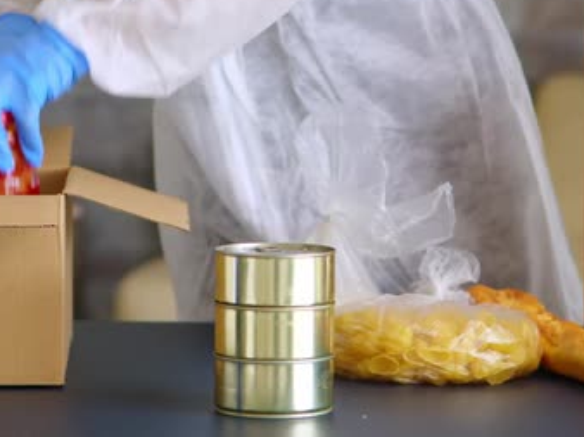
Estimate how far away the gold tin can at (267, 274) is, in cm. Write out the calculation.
Opposite edges: (214, 274), (335, 274)
Actual size ≈ 8.3 cm
Apparent size = 335 - 214 = 121 px
Focal length ≈ 2480 px
Depth = focal length · actual size / apparent size = 2480 · 8.3 / 121 = 170.1 cm
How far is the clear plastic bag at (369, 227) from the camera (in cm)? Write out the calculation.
Opposite edges: (350, 110), (350, 378)
Actual size ≈ 20.8 cm
Apparent size = 378 - 110 = 268 px
Depth = focal length · actual size / apparent size = 2480 · 20.8 / 268 = 192.5 cm
